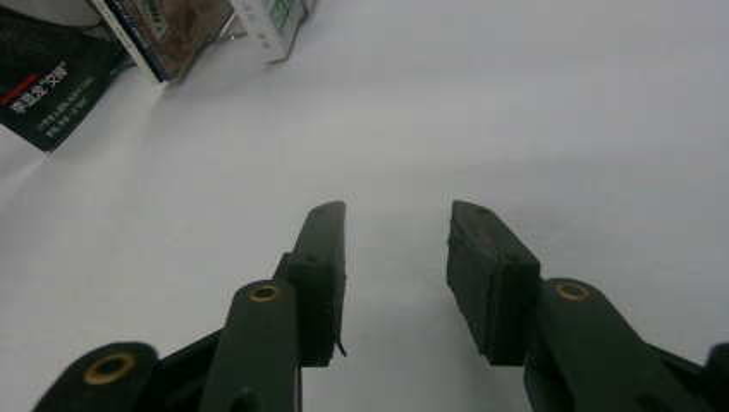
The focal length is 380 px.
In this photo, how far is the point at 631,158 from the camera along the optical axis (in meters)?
0.13

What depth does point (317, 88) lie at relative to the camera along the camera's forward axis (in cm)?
21.3

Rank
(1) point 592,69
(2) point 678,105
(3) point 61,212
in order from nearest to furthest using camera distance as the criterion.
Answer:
(2) point 678,105 < (1) point 592,69 < (3) point 61,212

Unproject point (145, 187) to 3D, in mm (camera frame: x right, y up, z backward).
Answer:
(-126, 11, -214)

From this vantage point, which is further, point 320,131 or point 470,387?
point 320,131

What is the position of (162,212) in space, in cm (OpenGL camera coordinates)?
(-10.6, -0.3, -19.6)

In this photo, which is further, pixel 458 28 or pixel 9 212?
pixel 9 212

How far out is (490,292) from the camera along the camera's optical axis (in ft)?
0.24

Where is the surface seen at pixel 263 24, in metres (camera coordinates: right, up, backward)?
(-0.060, 0.109, -0.222)

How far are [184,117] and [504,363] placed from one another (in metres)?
0.24

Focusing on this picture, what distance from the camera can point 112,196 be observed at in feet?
0.72

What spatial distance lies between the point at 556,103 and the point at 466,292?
105 millimetres

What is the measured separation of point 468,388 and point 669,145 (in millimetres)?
105

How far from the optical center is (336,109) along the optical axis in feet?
0.64

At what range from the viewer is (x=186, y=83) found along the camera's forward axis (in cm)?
27.2

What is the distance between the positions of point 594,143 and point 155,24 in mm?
266

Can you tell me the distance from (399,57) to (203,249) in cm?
14.1

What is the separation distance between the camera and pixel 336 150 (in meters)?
0.18

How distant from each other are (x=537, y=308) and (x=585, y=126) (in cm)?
10.2

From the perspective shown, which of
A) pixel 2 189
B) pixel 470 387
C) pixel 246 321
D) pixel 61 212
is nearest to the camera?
pixel 246 321

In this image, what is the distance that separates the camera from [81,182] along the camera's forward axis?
242 mm

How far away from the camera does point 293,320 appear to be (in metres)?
0.06

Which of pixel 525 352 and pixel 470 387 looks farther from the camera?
pixel 470 387
